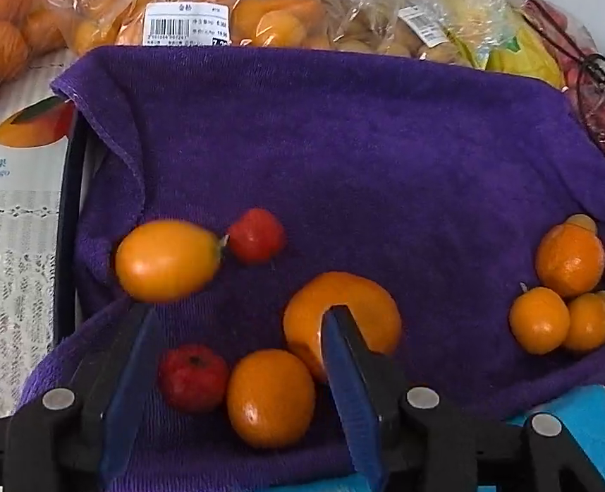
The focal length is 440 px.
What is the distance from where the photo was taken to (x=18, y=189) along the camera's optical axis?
0.596 feet

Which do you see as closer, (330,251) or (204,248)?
(204,248)

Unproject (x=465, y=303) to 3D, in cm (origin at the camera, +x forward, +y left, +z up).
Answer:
(21.3, -8.4, -3.0)

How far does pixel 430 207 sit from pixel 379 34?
116 mm

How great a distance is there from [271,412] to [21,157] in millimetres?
178

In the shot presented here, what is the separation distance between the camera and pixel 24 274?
16.4 cm

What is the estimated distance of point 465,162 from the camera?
0.267 metres

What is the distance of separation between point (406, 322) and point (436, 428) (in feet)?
0.431

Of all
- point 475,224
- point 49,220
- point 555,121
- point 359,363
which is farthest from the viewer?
point 555,121

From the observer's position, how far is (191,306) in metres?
0.176

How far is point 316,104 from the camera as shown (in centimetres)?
25.0

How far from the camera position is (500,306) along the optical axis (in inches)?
8.57

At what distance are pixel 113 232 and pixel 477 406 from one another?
16.8 cm

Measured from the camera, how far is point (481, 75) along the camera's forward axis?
272 millimetres

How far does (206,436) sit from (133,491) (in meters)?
0.043

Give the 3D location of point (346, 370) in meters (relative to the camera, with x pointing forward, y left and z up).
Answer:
(0.093, -0.010, -0.027)

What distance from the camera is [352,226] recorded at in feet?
0.716

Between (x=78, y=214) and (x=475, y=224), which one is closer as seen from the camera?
(x=78, y=214)

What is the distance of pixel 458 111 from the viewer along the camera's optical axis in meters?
0.284

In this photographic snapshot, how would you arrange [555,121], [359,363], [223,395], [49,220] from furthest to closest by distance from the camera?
[555,121] > [49,220] > [223,395] > [359,363]

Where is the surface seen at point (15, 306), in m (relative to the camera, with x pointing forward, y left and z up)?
(0.156, 0.121, -0.029)

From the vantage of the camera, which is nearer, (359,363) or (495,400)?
(359,363)

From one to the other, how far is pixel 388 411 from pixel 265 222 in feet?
0.404
